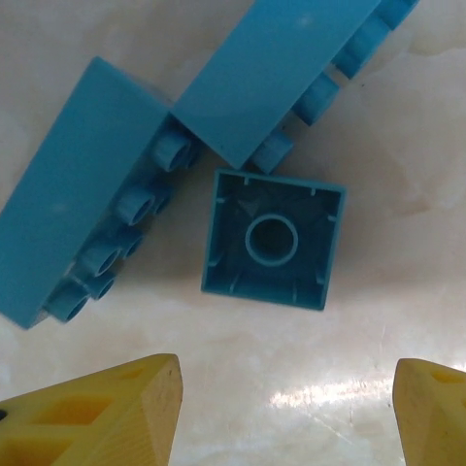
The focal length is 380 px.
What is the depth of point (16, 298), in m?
0.090
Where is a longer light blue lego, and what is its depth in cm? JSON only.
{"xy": [94, 179], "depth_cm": 8.3}
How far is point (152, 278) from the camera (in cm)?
12.0
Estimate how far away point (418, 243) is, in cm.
11.6
